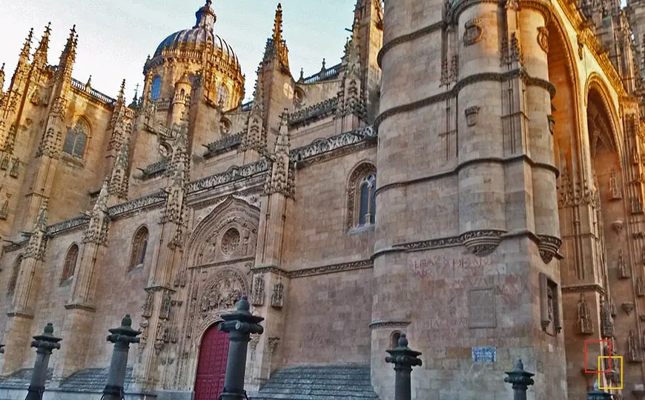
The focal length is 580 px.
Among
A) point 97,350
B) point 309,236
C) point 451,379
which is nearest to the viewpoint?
point 451,379

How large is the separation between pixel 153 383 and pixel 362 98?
551 inches

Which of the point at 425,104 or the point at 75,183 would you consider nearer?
the point at 425,104

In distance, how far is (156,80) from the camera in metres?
48.0

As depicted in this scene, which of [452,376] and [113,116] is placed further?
[113,116]

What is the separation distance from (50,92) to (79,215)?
8.92 m

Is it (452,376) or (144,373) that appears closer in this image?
(452,376)

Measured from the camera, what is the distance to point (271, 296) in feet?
62.0

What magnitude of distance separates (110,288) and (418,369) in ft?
57.3

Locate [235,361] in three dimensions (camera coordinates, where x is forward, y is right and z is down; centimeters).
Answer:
(842, -125, 233)

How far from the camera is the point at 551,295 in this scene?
14.8 m

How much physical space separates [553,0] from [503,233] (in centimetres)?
877

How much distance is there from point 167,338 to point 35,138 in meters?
21.9

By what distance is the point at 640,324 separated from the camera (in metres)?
21.2

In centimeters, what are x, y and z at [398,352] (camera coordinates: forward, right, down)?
(1091, 142, 286)

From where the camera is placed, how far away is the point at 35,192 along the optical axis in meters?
35.5

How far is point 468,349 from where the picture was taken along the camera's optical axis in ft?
45.8

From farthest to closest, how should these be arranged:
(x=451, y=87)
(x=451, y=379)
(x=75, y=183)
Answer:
(x=75, y=183), (x=451, y=87), (x=451, y=379)

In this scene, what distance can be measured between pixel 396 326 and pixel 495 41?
8.21 m

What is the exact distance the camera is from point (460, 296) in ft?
47.6

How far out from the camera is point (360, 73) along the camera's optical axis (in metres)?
25.0

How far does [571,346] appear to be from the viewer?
56.8ft

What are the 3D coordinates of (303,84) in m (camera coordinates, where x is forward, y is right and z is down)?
(31.12, -1.01, -6.14)
